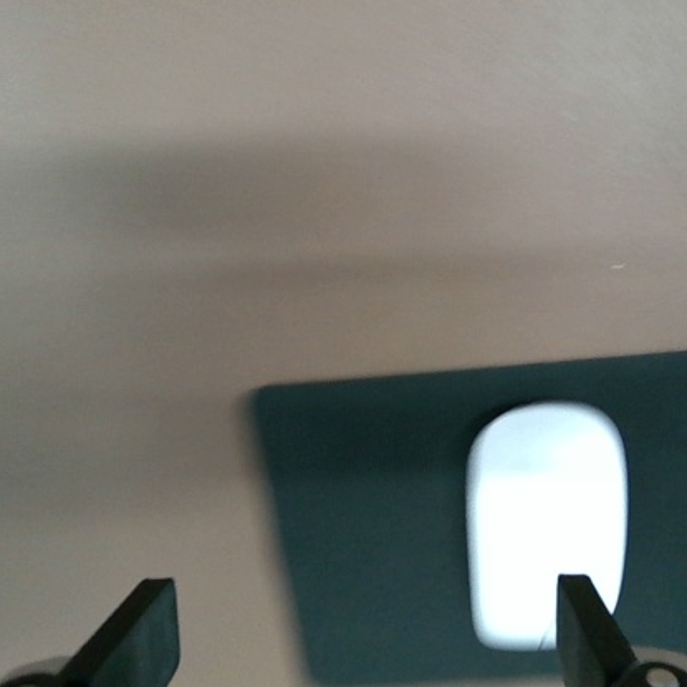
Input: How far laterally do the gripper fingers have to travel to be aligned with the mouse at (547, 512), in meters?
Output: right 0.067 m
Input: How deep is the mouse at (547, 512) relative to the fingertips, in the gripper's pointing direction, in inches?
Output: 4.1 in
